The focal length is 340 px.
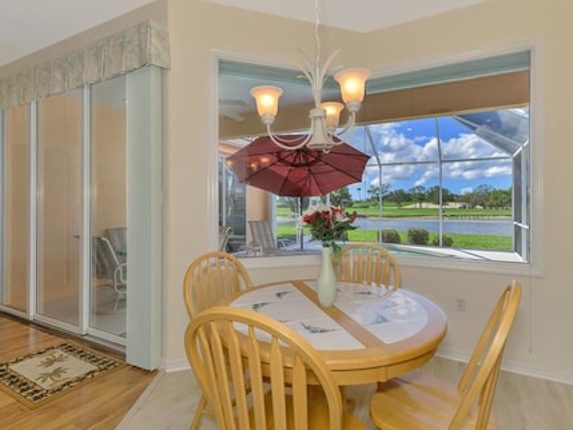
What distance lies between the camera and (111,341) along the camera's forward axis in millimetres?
3011

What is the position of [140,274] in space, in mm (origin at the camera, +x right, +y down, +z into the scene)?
(-1074, 443, 2618)

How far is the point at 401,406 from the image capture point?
1.34 metres

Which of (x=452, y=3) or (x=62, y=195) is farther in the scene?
(x=62, y=195)

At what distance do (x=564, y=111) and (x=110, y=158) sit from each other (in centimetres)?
353

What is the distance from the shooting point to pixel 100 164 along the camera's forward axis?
121 inches

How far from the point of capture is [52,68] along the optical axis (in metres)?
3.18

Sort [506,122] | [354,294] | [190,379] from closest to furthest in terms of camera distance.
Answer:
[354,294], [190,379], [506,122]

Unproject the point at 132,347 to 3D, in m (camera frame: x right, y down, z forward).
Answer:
(-1.14, 1.00, 2.64)

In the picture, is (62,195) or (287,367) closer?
(287,367)

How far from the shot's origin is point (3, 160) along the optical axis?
4013 millimetres

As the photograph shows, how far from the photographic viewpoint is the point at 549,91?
7.34 feet

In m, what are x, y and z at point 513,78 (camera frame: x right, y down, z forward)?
(1.81, -1.09, 2.53)

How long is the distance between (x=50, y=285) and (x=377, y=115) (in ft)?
12.1

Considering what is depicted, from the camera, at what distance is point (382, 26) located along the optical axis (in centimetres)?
285

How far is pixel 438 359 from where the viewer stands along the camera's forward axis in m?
2.64

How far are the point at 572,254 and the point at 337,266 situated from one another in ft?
5.36

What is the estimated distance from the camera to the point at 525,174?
2469 mm

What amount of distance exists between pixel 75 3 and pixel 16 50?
1358 mm

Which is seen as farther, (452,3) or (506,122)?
(506,122)

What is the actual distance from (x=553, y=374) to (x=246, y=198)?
2.72 m

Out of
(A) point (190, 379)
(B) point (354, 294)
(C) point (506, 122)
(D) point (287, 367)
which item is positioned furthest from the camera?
(C) point (506, 122)

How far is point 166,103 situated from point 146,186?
64 cm
